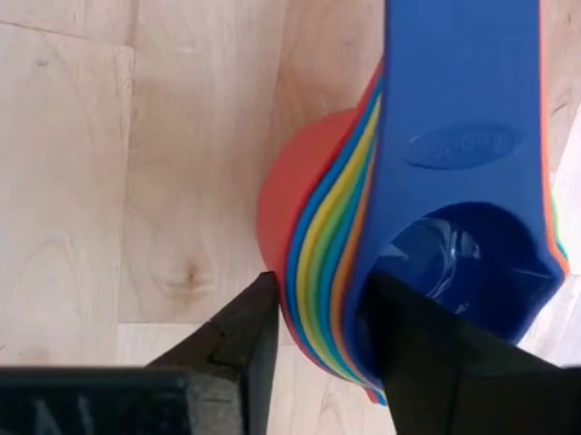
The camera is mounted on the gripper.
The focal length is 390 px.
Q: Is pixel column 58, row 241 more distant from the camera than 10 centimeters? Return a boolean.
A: true
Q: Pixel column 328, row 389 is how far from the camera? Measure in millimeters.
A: Roughly 172 millimeters.
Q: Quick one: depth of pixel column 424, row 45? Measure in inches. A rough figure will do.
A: Close to 3 inches.
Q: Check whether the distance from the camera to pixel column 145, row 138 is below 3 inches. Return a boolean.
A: false
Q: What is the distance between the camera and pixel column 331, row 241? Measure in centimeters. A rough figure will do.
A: It's about 9 centimeters away.
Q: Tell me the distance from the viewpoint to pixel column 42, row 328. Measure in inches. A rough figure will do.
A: Roughly 5 inches.
